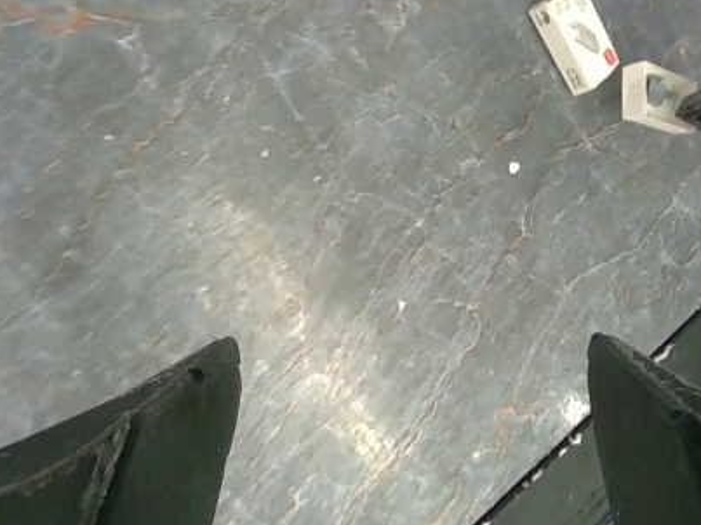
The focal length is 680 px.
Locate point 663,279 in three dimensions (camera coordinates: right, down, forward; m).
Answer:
(0.197, 0.010, 0.411)

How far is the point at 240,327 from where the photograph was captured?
30.1 cm

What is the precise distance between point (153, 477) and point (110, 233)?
0.190 metres

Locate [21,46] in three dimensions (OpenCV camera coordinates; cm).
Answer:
(-12.1, -8.0, 26.4)

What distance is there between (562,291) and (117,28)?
0.257 m

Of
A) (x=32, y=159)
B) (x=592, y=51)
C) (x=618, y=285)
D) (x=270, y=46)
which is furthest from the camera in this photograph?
(x=618, y=285)

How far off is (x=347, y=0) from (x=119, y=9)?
0.328 feet

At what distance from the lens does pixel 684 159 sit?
0.417 meters

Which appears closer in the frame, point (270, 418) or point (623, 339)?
point (270, 418)

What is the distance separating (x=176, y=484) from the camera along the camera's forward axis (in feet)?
0.373

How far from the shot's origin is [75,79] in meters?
0.272

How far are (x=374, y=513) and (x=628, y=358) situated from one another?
23.6cm

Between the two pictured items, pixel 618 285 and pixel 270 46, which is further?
pixel 618 285

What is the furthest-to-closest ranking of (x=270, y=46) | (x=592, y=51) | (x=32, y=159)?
(x=592, y=51) → (x=270, y=46) → (x=32, y=159)

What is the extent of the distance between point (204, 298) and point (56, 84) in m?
0.099

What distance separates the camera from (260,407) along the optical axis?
305 mm

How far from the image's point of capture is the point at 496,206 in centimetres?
35.5

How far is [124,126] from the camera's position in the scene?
27.9cm

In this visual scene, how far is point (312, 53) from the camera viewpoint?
0.311 metres

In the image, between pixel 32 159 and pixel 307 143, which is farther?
pixel 307 143

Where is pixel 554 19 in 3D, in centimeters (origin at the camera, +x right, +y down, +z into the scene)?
(10.7, -12.8, 34.9)

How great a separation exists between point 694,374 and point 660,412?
373mm

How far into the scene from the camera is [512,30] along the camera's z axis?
357mm
